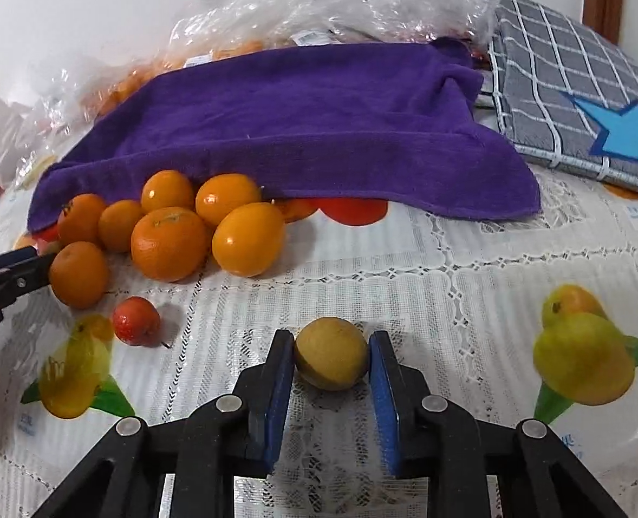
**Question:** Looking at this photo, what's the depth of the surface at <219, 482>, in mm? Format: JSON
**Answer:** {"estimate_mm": 53}

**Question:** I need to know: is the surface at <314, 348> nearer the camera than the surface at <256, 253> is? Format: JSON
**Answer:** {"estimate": true}

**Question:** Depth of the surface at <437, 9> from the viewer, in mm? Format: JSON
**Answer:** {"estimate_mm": 273}

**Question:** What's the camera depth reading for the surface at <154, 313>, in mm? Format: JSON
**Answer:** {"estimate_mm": 139}

